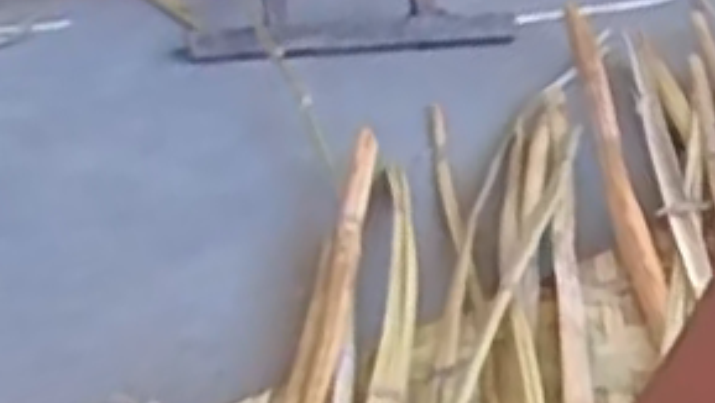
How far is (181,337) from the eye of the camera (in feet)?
2.780

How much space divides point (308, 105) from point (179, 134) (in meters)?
0.097

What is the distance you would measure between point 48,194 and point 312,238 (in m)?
0.193

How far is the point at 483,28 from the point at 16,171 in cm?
43.5

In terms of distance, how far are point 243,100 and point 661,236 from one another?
0.386m

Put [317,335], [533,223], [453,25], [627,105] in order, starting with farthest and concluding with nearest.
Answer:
1. [453,25]
2. [627,105]
3. [533,223]
4. [317,335]

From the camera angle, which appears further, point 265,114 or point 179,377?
point 265,114

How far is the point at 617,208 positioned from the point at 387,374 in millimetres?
251

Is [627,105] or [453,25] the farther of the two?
[453,25]

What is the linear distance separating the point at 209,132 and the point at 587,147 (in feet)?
0.918

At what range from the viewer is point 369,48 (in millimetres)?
1222

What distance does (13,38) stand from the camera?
1.271 meters

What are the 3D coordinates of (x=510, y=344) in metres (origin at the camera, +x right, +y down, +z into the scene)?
(0.081, 0.075, 0.777)

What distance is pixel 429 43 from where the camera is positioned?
1.240m

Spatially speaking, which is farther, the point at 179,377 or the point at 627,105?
the point at 627,105

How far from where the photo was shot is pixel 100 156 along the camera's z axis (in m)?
1.047

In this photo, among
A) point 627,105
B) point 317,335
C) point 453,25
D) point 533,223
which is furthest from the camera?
point 453,25

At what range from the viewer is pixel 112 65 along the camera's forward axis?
1.209 m

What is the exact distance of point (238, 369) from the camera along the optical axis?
0.832 meters

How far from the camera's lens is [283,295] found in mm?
895

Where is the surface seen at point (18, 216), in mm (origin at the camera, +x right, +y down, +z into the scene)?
(-225, 10, 985)

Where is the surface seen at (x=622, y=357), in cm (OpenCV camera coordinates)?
(14.0, 8.2, 78.0)

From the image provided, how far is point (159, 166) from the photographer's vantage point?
3.404 ft
